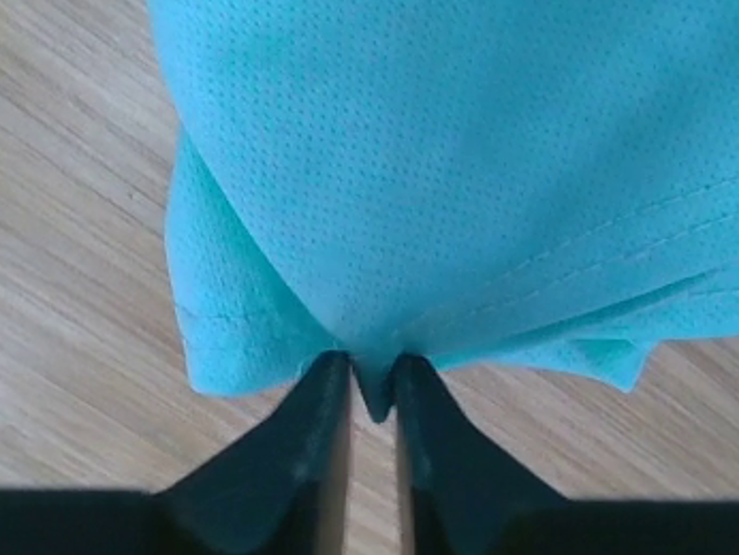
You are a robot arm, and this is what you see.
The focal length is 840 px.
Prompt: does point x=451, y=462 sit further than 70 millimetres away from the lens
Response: Yes

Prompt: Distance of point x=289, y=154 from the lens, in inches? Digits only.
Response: 5.2

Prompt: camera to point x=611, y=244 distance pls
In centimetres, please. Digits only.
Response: 13.6

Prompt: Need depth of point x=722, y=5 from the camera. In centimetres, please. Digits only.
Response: 12.0

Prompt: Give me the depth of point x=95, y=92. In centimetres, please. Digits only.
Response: 15.2

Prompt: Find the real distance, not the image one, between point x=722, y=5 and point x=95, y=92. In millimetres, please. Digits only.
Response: 106

